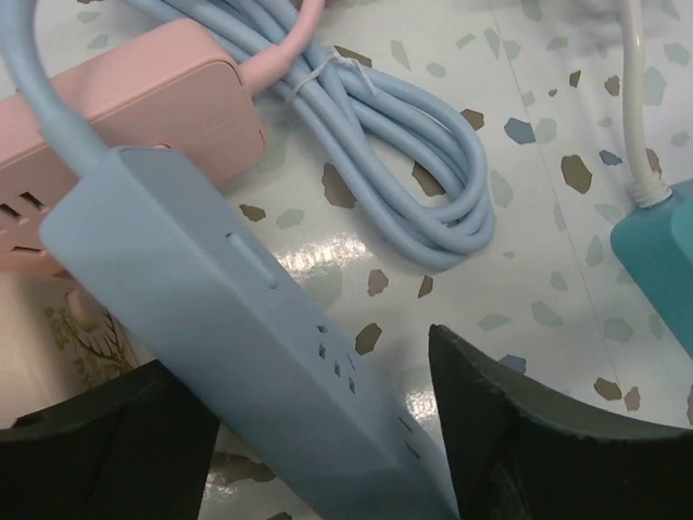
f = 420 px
Estimate the depth separation of the spot at (x=553, y=233) relative to the spot at (x=53, y=139). Answer in centimetres.

9.3 cm

How far does the camera sit from the spot at (x=671, y=367)? Answer in centimetres.

18.6 cm

Say the depth of the blue power strip at (x=216, y=281). Answer in centimetres.

8.6 cm

How far away from the viewer does the spot at (x=281, y=410) sit? Answer in centimetres.

9.6 cm

Does the spot at (x=219, y=286) appear closer to the camera than the spot at (x=478, y=41) in this picture? Return a boolean.

true

If I'm looking through this camera, how far away is the spot at (x=150, y=25)? Answer in centimetres.

17.2 cm

